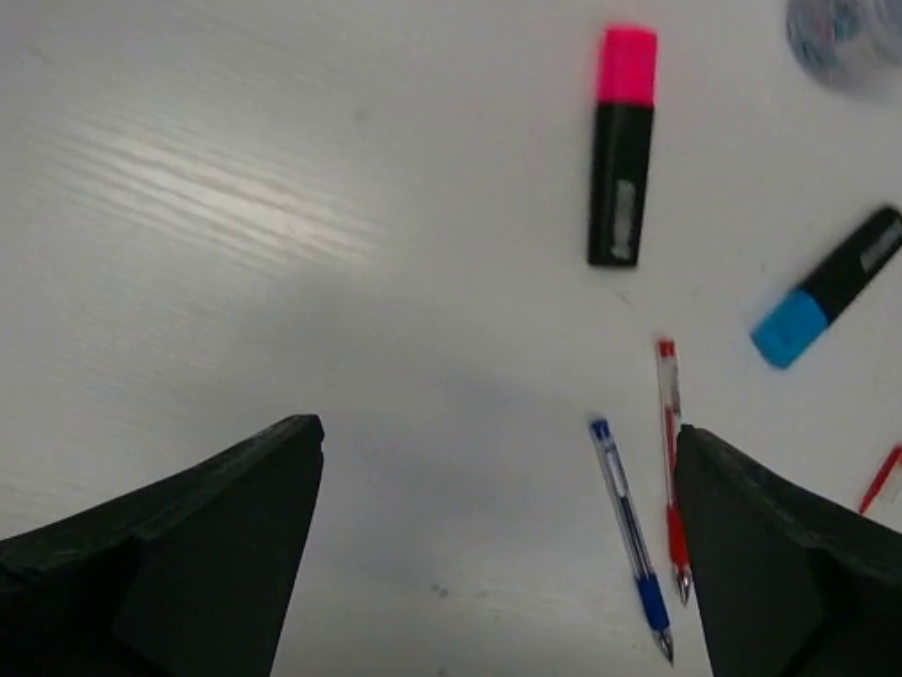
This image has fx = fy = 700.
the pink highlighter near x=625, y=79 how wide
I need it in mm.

Around 24 millimetres

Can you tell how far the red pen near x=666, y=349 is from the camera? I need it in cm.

Around 33.8 centimetres

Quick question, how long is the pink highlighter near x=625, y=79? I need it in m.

Around 0.103 metres

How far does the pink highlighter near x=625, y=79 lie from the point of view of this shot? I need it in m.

Around 0.301 metres

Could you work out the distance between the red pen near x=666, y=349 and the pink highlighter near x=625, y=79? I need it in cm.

Around 12.5 centimetres

